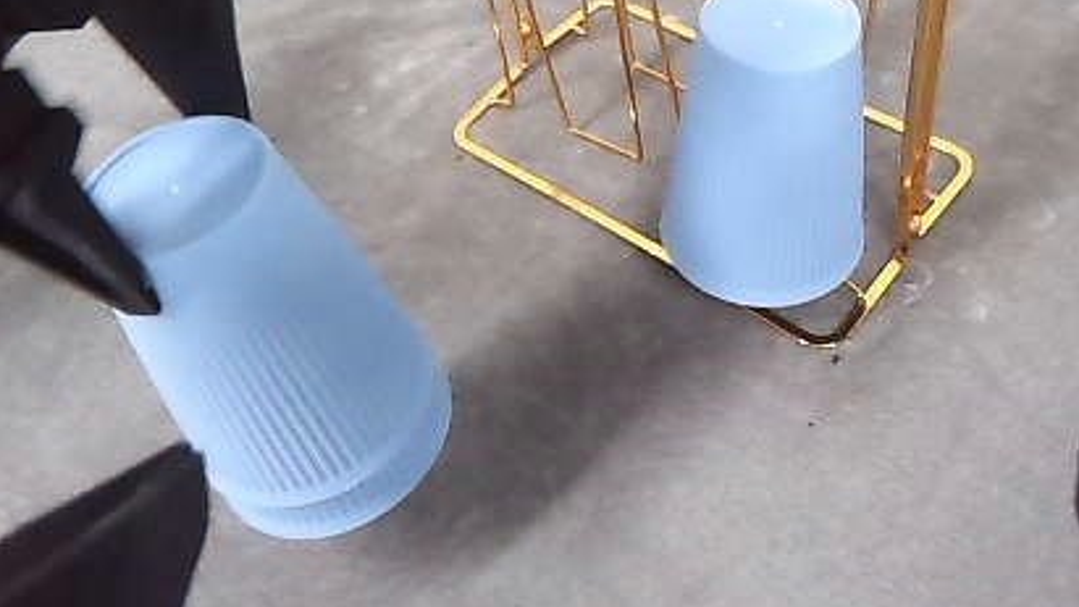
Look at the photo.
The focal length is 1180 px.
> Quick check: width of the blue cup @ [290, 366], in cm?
6.9 centimetres
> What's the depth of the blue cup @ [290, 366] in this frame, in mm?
343 millimetres
